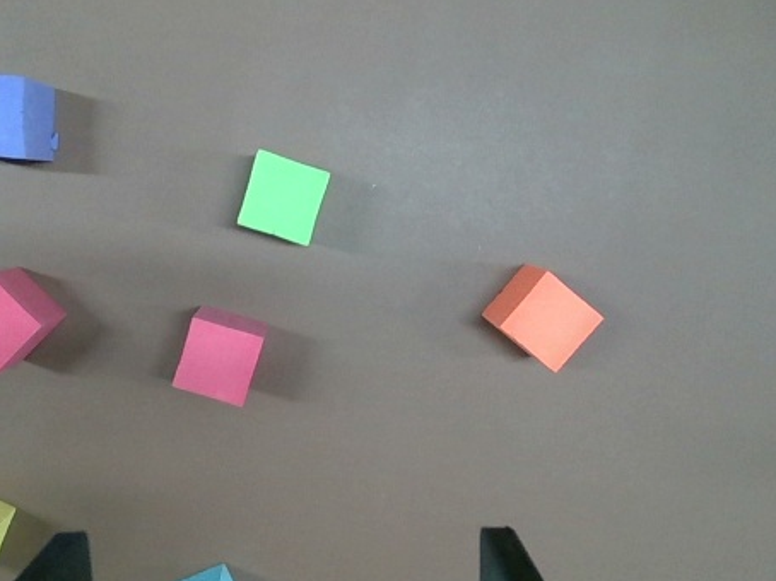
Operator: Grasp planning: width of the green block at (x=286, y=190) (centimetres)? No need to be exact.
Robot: Around 6 cm.
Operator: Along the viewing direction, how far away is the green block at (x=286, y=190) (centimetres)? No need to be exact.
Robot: Around 51 cm.
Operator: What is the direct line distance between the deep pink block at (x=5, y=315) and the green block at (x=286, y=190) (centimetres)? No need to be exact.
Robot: Around 24 cm.
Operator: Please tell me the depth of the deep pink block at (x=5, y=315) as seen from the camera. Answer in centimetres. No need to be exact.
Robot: Around 52 cm.
